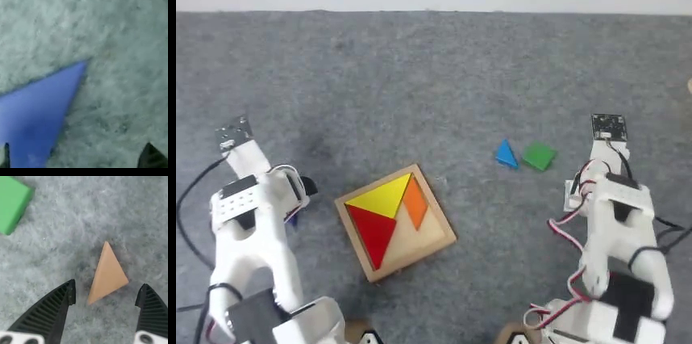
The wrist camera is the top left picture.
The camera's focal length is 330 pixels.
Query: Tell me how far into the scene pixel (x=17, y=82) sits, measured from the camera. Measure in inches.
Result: Measured from the camera, pixel (x=17, y=82) is 5.3 inches away.
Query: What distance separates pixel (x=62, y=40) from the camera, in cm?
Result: Seen from the camera, pixel (x=62, y=40) lies at a depth of 13.7 centimetres.
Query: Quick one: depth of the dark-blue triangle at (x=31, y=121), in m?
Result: Seen from the camera, the dark-blue triangle at (x=31, y=121) lies at a depth of 0.130 metres.
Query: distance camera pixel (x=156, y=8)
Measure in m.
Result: Pixel (x=156, y=8) sits 0.143 metres from the camera.
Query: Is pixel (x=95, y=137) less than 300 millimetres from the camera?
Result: yes
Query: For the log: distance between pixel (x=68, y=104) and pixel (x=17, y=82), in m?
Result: In the real scene, pixel (x=68, y=104) and pixel (x=17, y=82) are separated by 0.023 metres, point to point.
